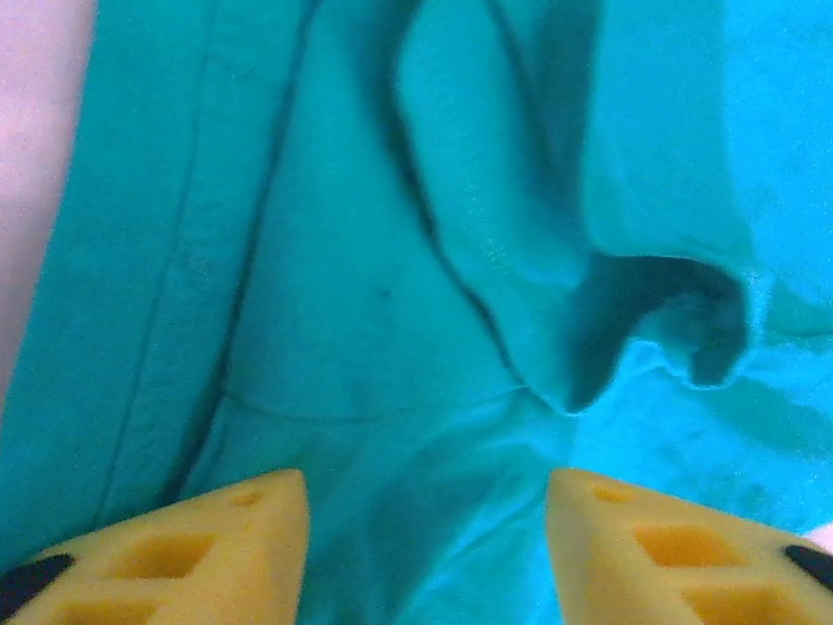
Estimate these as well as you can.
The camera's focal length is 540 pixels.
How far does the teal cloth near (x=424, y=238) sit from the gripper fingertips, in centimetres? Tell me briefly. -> Approximately 4.9 cm.
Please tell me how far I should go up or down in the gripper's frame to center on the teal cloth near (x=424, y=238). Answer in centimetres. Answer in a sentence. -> Shift 3.5 cm up.
